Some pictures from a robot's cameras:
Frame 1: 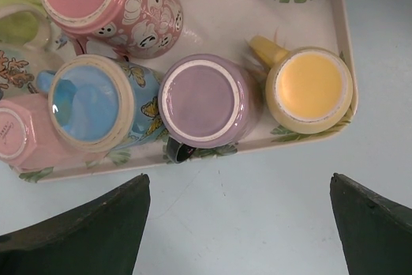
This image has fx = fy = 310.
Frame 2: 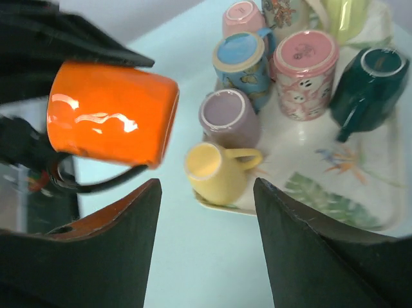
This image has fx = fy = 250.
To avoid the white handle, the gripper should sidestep left.
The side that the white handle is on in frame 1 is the left.
